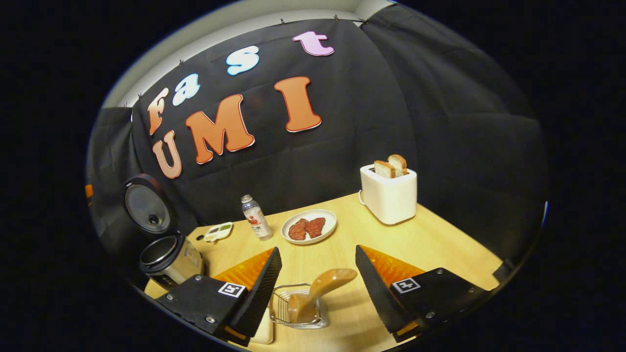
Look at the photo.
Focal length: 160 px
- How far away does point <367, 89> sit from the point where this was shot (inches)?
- 24.4in.
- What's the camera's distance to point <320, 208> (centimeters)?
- 69.4cm.
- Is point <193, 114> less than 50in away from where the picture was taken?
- Yep.
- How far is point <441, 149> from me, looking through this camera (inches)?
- 21.1in.
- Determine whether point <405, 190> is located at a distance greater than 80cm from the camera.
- Nope.
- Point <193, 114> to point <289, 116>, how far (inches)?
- 21.7in.
